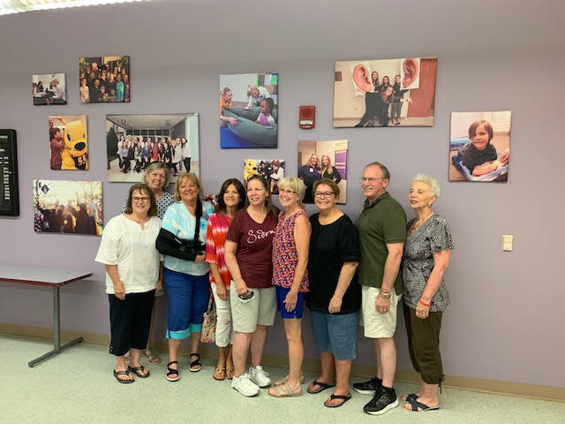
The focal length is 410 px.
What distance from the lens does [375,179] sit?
271cm

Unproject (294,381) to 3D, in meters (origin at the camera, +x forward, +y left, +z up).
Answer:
(2.85, -0.08, -1.17)

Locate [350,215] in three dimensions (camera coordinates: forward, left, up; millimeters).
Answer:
(3090, -512, -23)

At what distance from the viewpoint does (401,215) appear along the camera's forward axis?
103 inches

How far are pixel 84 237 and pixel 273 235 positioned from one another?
190 cm

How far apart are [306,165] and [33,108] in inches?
99.1

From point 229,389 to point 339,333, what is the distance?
91 cm

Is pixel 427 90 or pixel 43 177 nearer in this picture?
pixel 427 90

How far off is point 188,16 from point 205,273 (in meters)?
2.00

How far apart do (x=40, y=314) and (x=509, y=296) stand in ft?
13.0

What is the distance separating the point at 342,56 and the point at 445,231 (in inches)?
56.9

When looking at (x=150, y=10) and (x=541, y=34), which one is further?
(x=150, y=10)

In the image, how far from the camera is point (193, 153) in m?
3.32

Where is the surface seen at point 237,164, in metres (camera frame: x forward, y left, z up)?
(3.25, 0.36, 0.37)

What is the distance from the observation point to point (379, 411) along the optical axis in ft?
8.71

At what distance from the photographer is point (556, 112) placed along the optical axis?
2.72 m

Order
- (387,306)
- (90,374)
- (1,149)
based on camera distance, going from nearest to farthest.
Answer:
(387,306), (90,374), (1,149)

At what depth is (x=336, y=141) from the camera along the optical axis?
10.0 ft

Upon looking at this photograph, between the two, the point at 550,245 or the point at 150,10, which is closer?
the point at 550,245

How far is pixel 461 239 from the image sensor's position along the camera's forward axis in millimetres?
2910

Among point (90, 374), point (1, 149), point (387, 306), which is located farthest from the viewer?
point (1, 149)

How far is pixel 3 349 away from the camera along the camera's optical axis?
357 cm

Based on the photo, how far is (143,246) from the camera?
2984 mm
